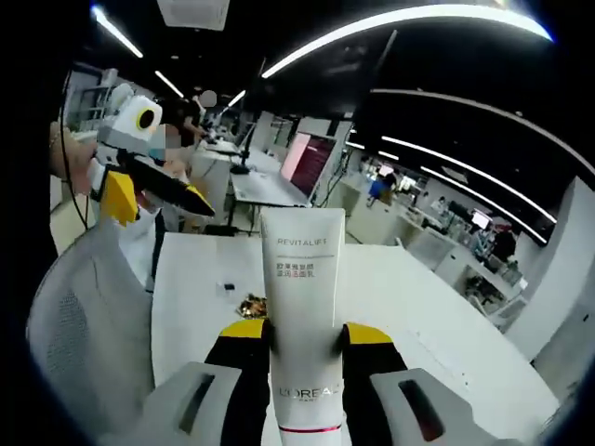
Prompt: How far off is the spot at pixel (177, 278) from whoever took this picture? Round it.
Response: 0.35 m

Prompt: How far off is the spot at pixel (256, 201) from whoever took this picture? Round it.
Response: 0.58 m

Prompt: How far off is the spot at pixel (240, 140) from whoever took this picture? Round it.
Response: 1.34 m

